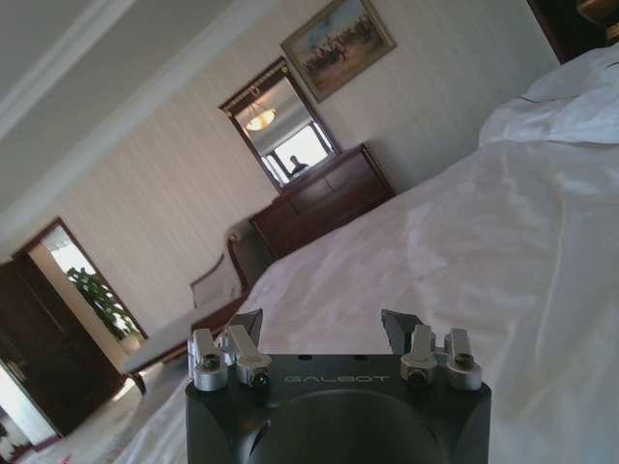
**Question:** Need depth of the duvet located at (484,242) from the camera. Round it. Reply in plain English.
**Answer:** Roughly 60 centimeters.

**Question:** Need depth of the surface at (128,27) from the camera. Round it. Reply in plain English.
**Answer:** Roughly 270 centimeters.

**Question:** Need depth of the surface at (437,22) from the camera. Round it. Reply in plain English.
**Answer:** Roughly 301 centimeters.

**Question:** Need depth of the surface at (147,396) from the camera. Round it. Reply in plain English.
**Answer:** Roughly 359 centimeters.

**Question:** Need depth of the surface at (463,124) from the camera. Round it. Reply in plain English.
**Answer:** Roughly 316 centimeters.

